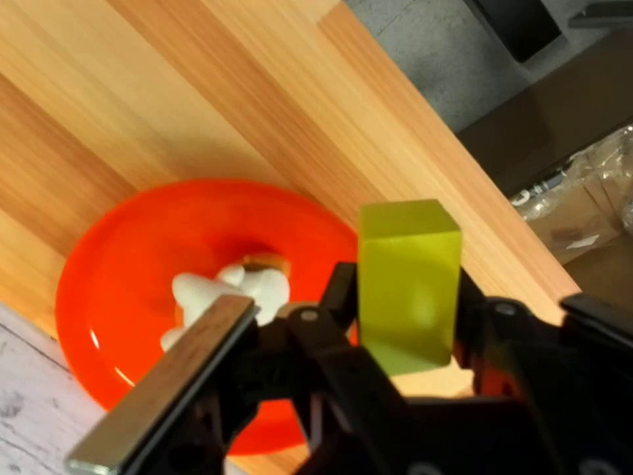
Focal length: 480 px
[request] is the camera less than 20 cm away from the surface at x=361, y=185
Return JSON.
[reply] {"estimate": false}
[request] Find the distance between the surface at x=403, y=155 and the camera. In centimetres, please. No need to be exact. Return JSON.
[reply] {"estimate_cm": 25}
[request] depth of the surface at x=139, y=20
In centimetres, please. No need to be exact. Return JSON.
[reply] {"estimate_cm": 22}
